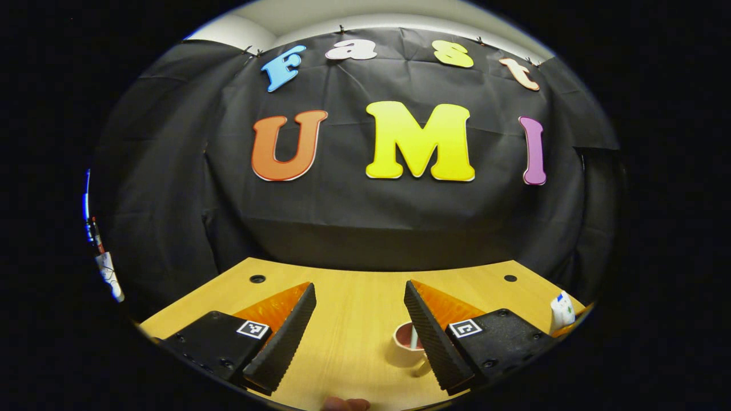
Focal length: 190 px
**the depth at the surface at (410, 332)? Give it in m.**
0.21 metres

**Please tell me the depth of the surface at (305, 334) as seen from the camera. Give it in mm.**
257 millimetres

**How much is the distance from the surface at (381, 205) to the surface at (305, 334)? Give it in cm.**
43 centimetres

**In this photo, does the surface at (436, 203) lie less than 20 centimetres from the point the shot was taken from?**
Nope

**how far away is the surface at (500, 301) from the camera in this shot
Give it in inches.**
12 inches

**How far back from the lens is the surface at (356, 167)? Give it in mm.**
542 millimetres

